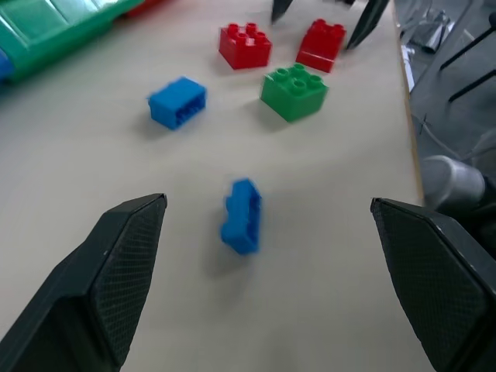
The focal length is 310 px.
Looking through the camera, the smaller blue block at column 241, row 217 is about 12.8 cm away.
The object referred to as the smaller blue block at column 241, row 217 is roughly 3.4 cm long.
